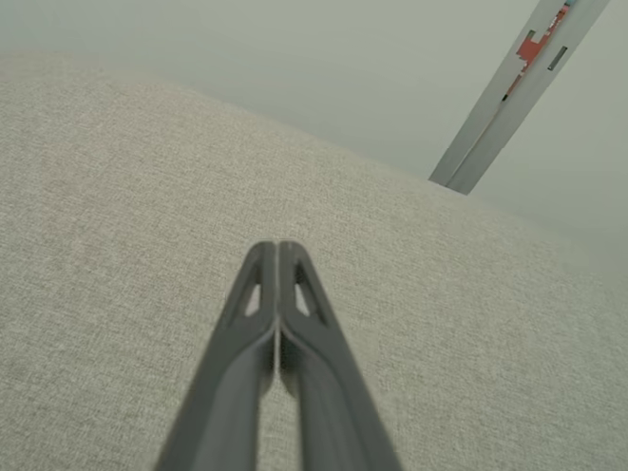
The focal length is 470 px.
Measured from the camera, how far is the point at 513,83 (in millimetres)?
713

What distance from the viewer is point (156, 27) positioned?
27.07 inches

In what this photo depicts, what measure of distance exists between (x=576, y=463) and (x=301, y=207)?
0.705 feet

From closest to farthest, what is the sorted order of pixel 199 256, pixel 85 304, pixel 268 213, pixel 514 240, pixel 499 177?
pixel 85 304
pixel 199 256
pixel 268 213
pixel 514 240
pixel 499 177

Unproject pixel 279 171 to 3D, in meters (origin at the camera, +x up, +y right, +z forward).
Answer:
(0.050, -0.027, 0.364)

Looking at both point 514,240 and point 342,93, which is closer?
point 514,240

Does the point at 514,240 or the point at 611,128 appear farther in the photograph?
the point at 611,128

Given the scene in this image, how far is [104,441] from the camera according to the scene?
0.17m

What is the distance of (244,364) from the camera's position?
7.4 cm

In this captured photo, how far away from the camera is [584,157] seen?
30.19 inches

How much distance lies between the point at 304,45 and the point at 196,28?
0.17 meters

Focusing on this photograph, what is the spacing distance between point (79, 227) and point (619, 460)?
12.64 inches

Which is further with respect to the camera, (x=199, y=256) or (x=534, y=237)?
(x=534, y=237)

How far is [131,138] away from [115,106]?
0.173ft

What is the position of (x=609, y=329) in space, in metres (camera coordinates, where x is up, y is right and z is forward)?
(-0.070, 0.218, 0.370)

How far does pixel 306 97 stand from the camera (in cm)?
73.8

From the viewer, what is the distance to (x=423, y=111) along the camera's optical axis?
741 millimetres

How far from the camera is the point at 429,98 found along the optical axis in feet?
2.39

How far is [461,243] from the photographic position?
385mm

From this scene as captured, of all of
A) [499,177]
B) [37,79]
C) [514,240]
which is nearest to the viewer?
[37,79]

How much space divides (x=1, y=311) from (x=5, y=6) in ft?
2.38

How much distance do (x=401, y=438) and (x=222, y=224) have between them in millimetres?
154

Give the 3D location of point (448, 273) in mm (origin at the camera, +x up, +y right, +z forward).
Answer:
(-27, 93, 340)
